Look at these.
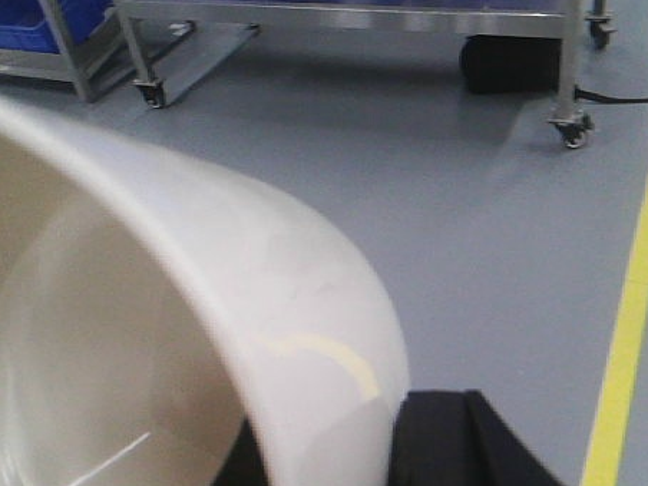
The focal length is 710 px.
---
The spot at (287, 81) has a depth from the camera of 2526 mm.
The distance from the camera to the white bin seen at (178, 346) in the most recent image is 164 mm.
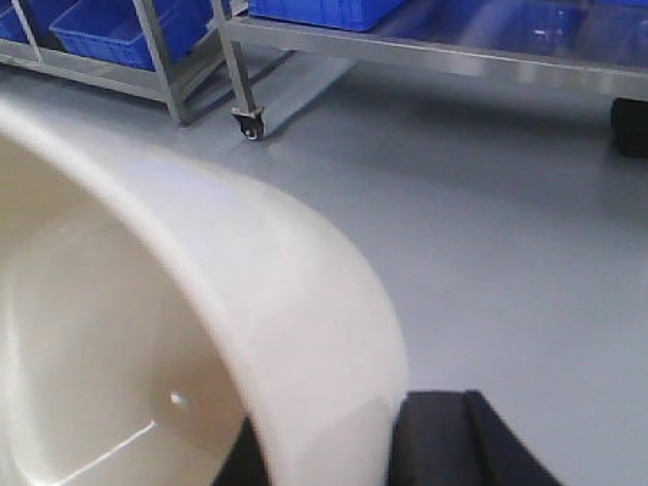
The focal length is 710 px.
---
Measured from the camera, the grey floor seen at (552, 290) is 1524 mm away.
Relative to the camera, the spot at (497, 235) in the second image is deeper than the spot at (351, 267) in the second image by 1542 mm.
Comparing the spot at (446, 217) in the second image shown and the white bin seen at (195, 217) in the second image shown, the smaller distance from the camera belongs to the white bin seen at (195, 217) in the second image shown.
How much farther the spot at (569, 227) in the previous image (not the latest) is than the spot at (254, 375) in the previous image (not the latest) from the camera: 1642 mm.
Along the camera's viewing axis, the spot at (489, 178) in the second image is 1861 mm out.
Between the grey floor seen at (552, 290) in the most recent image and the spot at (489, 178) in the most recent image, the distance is 439 mm.
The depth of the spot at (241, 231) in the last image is 117 mm.
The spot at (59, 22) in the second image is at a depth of 2481 mm.
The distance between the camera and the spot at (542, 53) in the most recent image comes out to 1574 mm.
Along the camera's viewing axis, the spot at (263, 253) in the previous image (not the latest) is 102 mm out.
